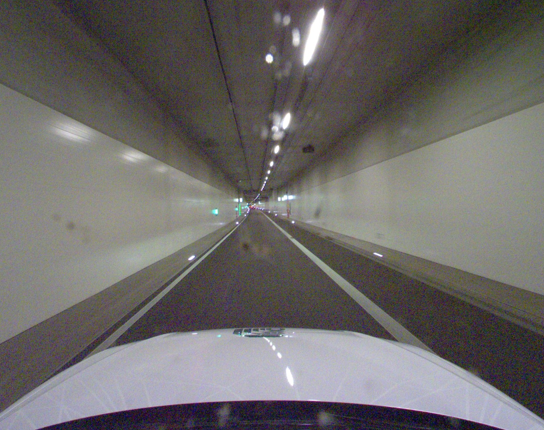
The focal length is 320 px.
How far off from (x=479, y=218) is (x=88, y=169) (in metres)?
7.66

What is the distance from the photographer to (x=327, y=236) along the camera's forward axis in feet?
53.4

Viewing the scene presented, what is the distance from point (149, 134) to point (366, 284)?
692cm

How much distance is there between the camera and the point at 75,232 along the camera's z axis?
5.02m

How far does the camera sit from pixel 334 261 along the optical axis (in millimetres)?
8801

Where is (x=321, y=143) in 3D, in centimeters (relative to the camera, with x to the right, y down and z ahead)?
(276, -402, 1825)

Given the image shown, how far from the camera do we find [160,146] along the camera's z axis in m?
9.82

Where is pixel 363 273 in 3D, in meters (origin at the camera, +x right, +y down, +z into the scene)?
(2.00, 1.28, 7.21)

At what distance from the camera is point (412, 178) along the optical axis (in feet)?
31.0

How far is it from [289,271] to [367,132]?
7647 mm

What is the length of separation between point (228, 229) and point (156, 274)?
1574cm

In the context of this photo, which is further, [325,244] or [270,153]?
[270,153]

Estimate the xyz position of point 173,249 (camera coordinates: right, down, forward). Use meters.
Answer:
(-3.44, 1.17, 10.88)

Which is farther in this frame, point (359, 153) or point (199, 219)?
point (199, 219)

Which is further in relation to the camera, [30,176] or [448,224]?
[448,224]

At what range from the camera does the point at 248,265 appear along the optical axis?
842 cm

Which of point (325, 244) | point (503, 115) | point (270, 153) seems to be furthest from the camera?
point (270, 153)

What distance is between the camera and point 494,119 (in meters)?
6.16

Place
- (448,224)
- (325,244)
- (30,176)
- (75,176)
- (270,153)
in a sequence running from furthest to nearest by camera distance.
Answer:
(270,153) → (325,244) → (448,224) → (75,176) → (30,176)

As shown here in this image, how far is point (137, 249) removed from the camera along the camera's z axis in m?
7.56

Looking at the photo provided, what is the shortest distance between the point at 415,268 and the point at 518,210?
7.93 feet

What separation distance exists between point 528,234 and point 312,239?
948 cm

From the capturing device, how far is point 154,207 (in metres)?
9.00
